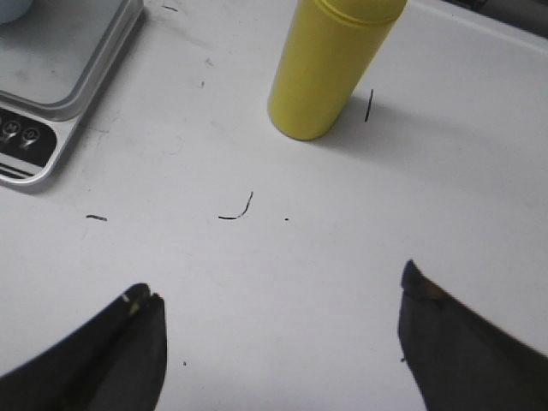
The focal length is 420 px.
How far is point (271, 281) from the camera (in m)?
0.33
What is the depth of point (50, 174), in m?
0.32
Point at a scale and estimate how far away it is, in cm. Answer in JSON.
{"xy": [60, 50], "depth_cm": 32.3}
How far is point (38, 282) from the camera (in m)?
0.30
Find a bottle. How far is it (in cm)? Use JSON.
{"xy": [336, 36], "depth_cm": 26.1}
